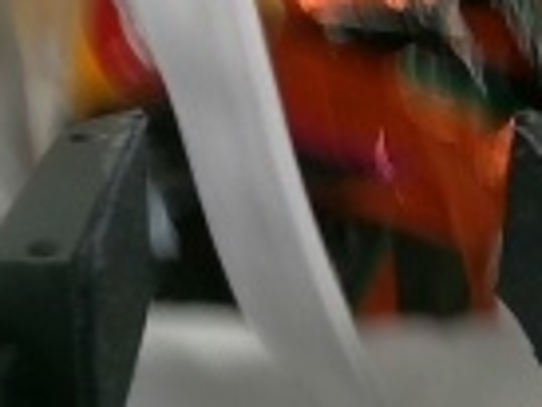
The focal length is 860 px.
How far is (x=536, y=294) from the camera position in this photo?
0.101 metres

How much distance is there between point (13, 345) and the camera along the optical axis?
75 millimetres

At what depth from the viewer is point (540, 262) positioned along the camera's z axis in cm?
9.9

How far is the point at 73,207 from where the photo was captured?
0.082m

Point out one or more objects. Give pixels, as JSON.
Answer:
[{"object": "white strap", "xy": [235, 171]}]

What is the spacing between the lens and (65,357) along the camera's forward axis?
0.247 ft

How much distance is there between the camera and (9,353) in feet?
0.245
